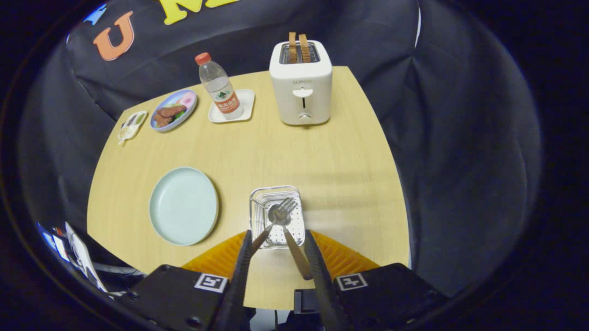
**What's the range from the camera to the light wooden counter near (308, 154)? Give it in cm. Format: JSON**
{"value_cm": 38.1}

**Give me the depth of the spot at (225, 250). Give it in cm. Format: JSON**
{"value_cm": 10.3}

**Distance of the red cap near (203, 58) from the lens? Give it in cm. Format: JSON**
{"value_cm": 24.9}

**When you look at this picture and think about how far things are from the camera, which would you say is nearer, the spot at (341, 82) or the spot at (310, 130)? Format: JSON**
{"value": "spot at (310, 130)"}

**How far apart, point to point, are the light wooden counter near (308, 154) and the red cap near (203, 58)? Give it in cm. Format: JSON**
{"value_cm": 32.8}

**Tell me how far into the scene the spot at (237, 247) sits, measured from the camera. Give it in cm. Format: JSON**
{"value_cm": 11.0}

